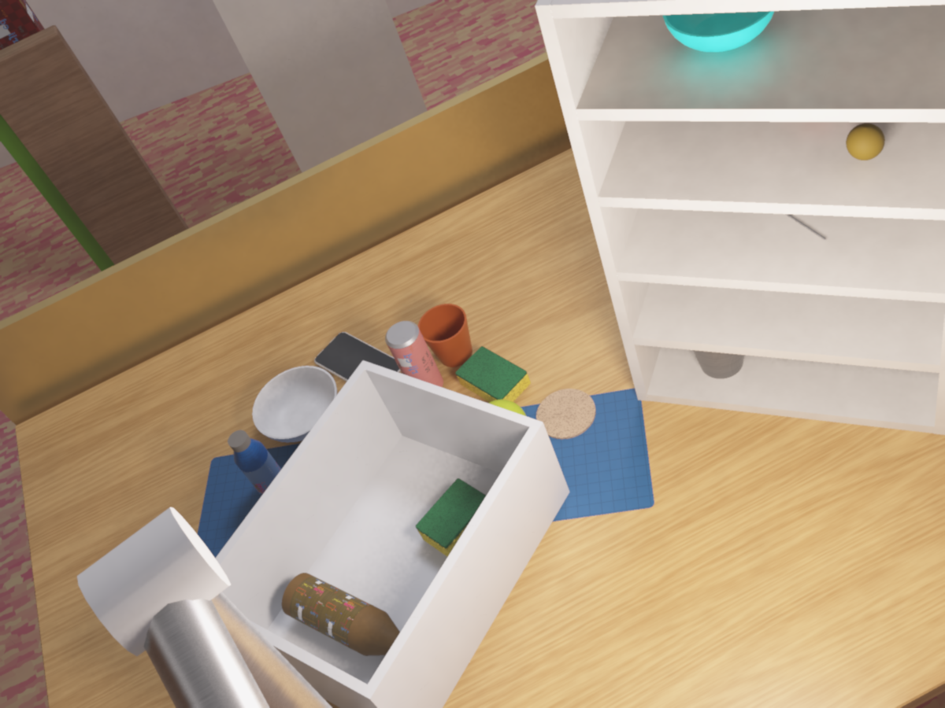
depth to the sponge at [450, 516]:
147 cm
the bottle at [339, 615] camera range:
139 cm
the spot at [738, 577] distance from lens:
134 cm
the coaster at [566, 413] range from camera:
157 cm
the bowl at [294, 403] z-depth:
173 cm
